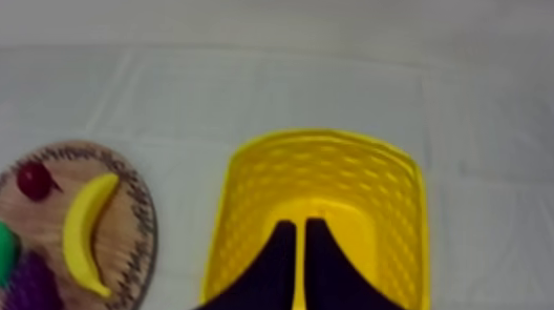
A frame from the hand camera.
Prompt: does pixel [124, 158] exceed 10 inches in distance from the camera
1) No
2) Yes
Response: 2

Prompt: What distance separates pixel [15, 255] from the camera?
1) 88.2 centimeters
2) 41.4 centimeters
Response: 2

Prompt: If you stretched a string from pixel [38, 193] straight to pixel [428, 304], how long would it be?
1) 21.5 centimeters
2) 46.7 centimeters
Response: 2

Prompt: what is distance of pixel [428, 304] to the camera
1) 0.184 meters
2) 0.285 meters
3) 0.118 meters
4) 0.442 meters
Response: 2

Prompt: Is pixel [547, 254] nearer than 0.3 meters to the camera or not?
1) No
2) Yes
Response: 1

